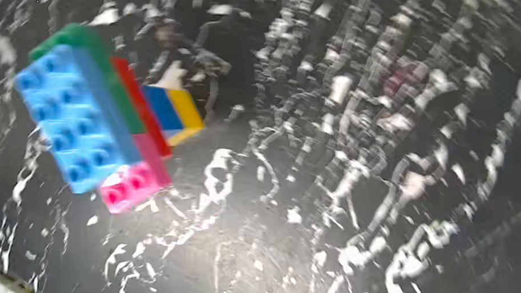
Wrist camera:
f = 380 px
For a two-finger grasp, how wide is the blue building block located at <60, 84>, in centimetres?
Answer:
3.6 cm
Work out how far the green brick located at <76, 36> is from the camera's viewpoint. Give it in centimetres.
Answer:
20.8 cm
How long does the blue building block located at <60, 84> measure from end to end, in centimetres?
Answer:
6.4 cm
